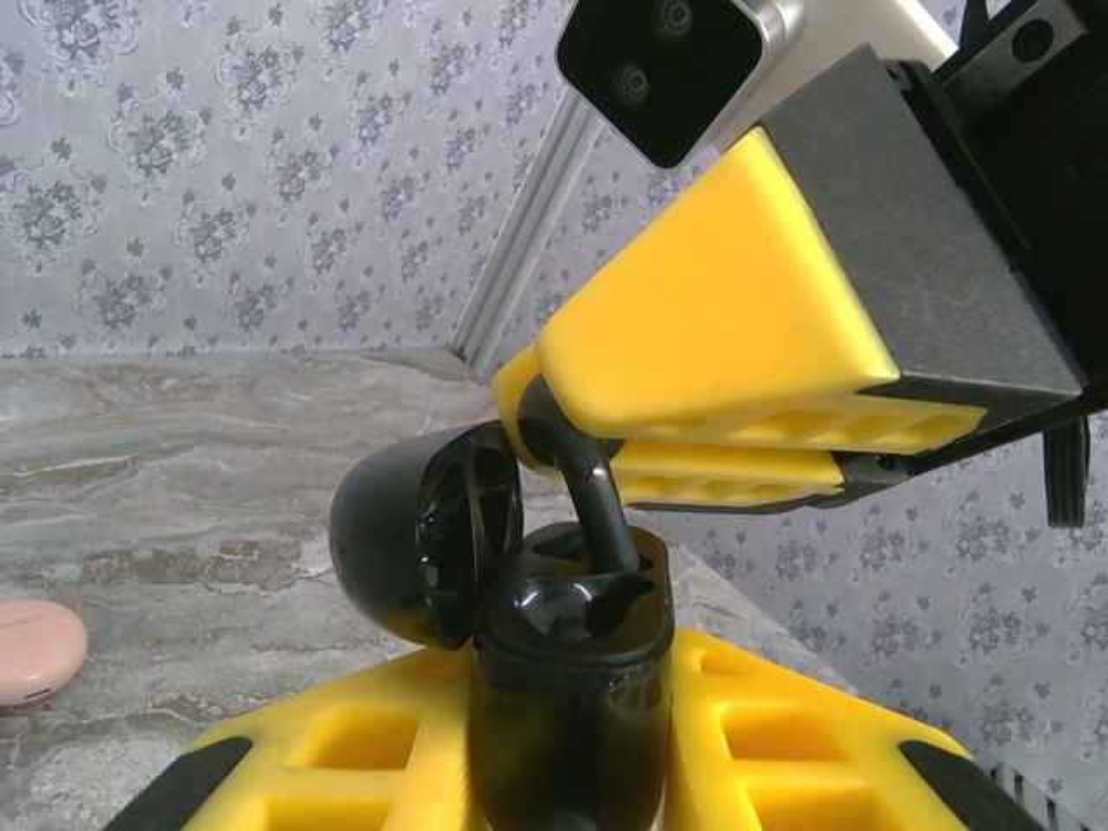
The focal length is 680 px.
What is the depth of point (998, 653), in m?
0.624
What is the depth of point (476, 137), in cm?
71.7
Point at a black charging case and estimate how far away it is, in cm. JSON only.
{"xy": [572, 693], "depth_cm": 6.0}
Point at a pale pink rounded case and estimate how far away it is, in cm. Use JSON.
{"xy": [35, 650], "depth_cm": 29.3}
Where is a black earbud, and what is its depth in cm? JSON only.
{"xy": [598, 506], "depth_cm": 8.5}
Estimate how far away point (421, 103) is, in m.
0.638
